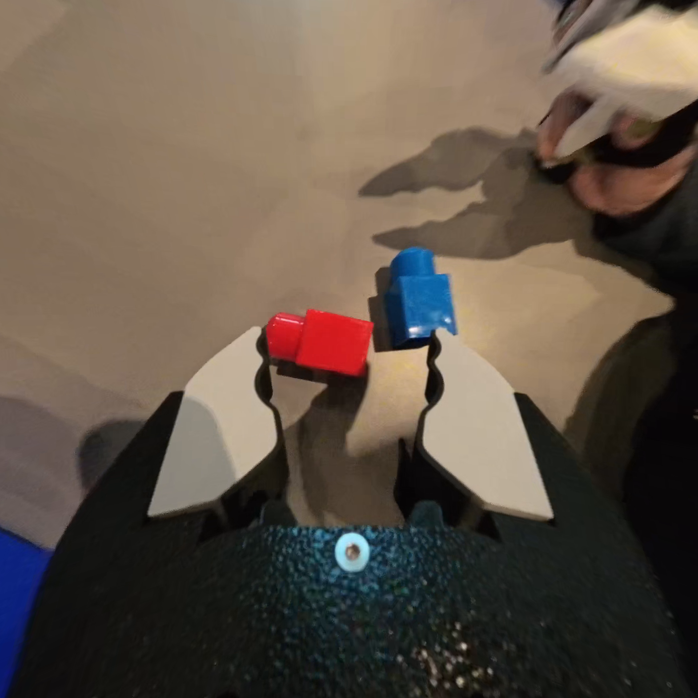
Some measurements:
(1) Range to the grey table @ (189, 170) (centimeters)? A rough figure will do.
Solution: 19 centimeters
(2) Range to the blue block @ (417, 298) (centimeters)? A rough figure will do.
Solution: 17 centimeters
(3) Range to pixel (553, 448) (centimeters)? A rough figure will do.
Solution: 7 centimeters
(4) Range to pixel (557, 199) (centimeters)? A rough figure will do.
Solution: 24 centimeters
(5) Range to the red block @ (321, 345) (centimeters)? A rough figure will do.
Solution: 16 centimeters
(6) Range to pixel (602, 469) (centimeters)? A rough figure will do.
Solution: 21 centimeters
